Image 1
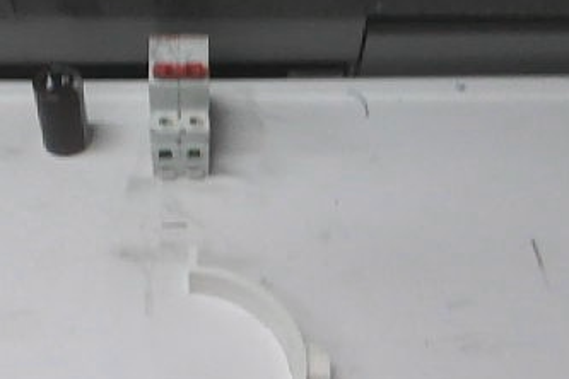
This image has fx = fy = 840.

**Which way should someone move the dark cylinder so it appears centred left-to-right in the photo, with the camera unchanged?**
right

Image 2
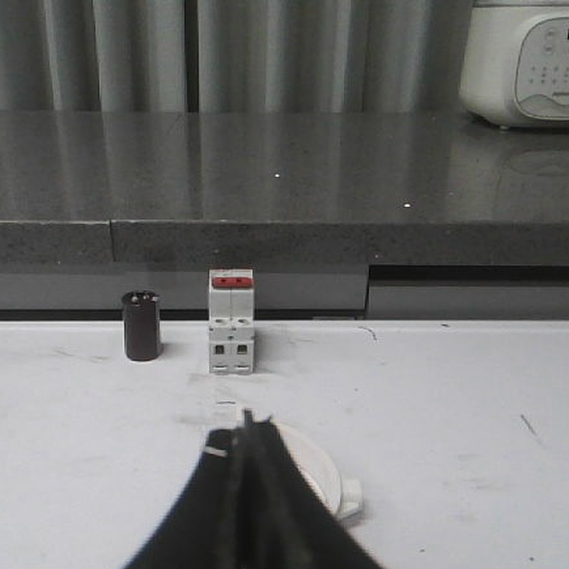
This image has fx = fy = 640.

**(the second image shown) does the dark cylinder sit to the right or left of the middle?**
left

